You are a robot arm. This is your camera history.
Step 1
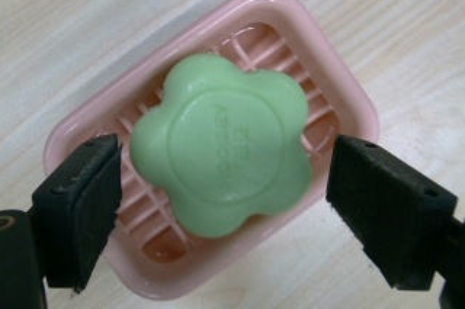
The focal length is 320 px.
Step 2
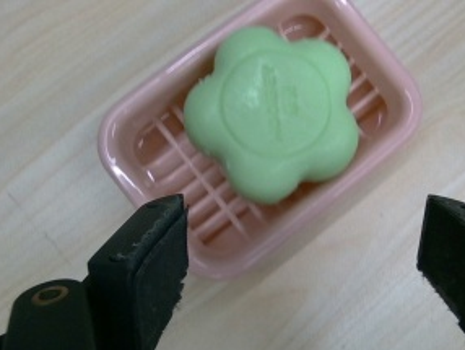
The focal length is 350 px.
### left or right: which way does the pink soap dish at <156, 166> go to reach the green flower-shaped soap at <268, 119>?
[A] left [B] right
[B]

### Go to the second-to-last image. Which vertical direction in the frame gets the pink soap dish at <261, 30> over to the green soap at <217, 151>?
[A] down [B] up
[A]

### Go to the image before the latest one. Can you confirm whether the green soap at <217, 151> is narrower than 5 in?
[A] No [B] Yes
[B]

